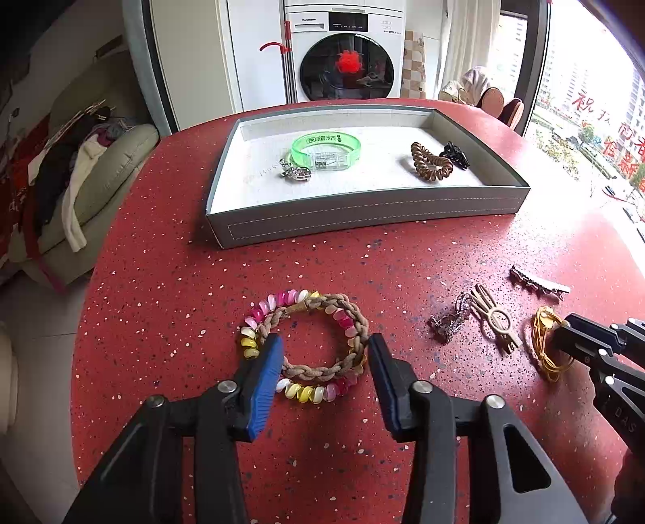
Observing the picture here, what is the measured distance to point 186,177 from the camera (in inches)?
10.17

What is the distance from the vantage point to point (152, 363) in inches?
5.13

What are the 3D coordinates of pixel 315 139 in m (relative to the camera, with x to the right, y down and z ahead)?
(-0.011, -0.160, 0.262)

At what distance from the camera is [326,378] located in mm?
120

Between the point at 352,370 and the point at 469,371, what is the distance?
7.1 cm

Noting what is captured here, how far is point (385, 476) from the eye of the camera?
92mm

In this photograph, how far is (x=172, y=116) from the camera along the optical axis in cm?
74.1

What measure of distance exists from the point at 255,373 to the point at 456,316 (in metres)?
0.112

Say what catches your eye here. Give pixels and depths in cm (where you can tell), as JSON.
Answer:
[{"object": "grey tray", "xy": [363, 214], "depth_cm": 17.5}, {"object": "sofa", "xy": [101, 181]}, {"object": "braided bracelet", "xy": [323, 302]}, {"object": "silver pendant", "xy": [296, 171], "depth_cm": 22.2}, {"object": "brown spiral tie", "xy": [429, 163]}, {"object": "green bangle", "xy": [327, 145]}]

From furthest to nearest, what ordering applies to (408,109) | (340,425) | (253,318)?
(408,109)
(253,318)
(340,425)

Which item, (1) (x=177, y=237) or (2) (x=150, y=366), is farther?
(1) (x=177, y=237)

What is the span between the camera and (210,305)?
0.154m

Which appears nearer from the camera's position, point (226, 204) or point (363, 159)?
point (226, 204)

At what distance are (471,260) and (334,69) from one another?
127.4 cm

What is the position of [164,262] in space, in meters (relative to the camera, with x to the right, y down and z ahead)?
(-0.136, -0.011, 0.179)

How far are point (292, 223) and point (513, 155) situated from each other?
0.399 metres

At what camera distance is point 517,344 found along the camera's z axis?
0.117 m

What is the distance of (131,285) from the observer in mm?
168
